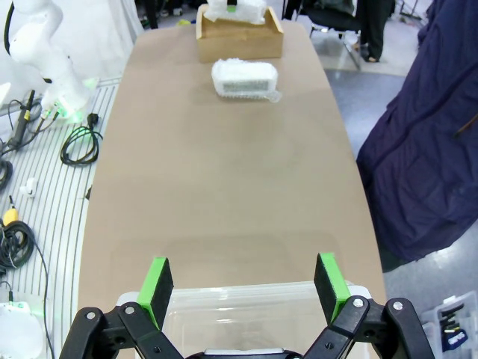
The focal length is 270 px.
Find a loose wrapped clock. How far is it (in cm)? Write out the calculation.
Position in the image: (244, 79)
Edges: (211, 76), (277, 82)
Span in the image = √((277 - 211)² + (82 - 76)²) = 66 px
True span ≈ 15.5 cm
Distance = focal length · true span / span in the image = 270 · 15.5 / 66 = 63.4 cm
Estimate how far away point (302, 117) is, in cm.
63.6
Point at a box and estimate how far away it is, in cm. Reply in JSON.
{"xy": [239, 37], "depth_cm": 67.4}
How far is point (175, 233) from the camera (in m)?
0.51
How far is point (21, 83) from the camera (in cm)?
147.2
